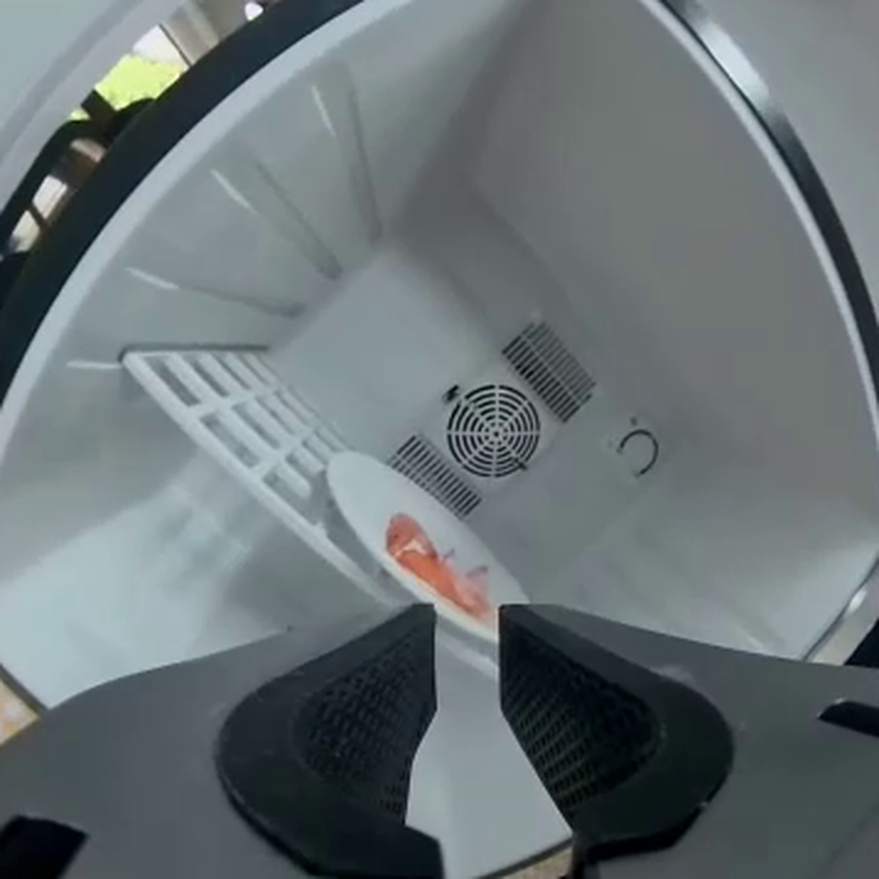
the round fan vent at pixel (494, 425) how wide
Approximately 8.1 cm.
